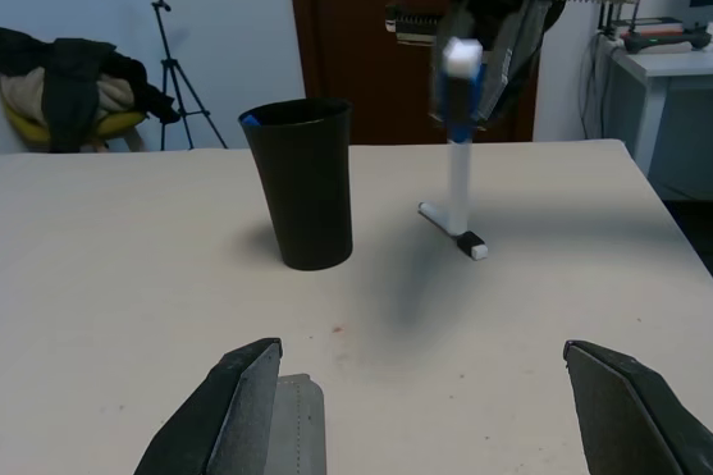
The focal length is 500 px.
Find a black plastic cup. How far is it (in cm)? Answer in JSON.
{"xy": [300, 138], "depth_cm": 32.9}
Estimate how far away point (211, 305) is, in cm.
36.5
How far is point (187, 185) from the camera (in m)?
0.600
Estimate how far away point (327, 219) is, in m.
0.374
